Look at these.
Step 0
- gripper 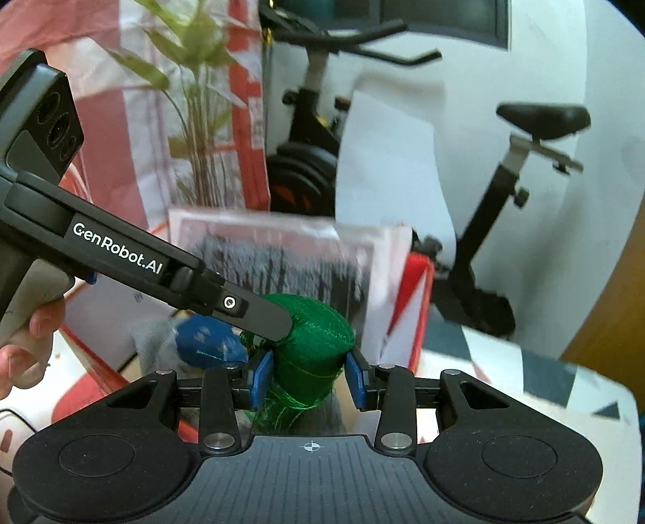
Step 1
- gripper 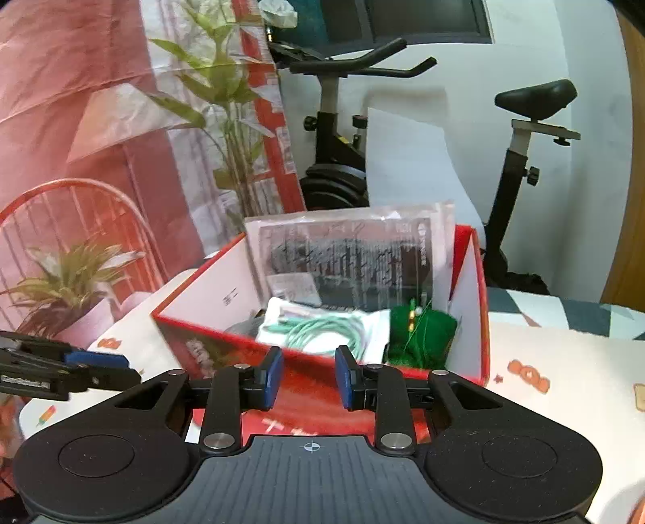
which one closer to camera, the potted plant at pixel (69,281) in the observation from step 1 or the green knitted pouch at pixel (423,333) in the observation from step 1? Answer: Going with the green knitted pouch.
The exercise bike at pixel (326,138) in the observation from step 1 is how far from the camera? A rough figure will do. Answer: Looks like 89 cm.
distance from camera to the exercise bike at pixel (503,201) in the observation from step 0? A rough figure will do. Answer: About 61 cm.
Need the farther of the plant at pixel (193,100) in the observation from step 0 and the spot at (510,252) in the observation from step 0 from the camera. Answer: The spot at (510,252) in the observation from step 0 is more distant.
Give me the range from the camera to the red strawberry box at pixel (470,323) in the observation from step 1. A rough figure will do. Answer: Estimated at 23 cm.
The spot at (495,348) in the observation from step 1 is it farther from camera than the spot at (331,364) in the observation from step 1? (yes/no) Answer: Yes
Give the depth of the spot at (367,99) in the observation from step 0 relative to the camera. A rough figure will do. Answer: It's about 72 cm away.
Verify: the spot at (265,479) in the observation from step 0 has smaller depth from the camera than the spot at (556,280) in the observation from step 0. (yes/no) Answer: Yes
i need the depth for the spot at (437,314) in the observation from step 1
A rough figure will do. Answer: I'd estimate 28 cm.
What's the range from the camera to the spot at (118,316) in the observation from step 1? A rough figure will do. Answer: The depth is 52 cm.
